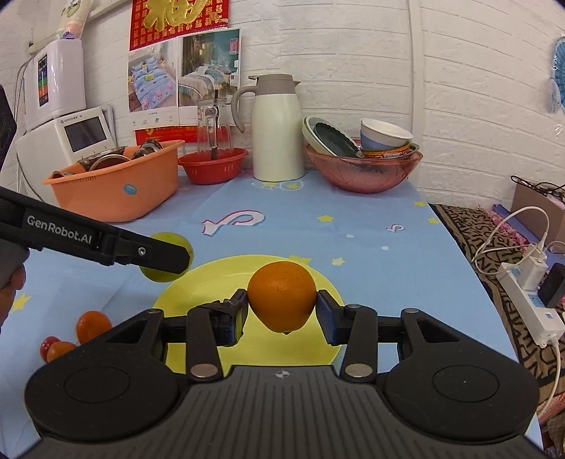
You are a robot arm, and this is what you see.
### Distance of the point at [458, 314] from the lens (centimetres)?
21.9

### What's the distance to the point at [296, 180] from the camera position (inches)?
24.3

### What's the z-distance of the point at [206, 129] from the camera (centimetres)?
57.5

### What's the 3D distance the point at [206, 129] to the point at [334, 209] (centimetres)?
35.9

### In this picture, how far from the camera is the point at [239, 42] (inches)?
21.9

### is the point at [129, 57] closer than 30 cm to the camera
No.

